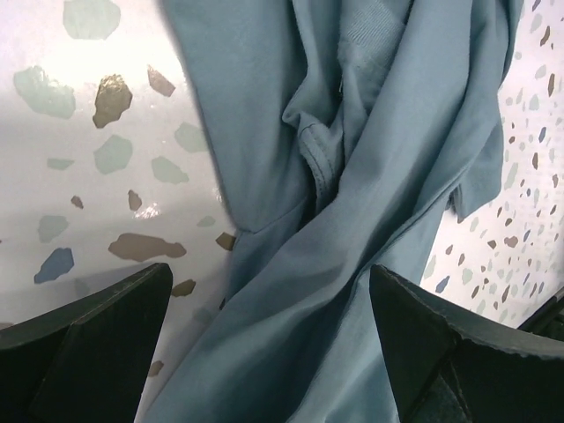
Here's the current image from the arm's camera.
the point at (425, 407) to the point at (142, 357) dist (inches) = 3.6
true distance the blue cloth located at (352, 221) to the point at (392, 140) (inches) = 1.6
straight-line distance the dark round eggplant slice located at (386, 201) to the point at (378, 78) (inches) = Dark round eggplant slice not found
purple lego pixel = Can't see any purple lego
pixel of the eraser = Eraser not visible
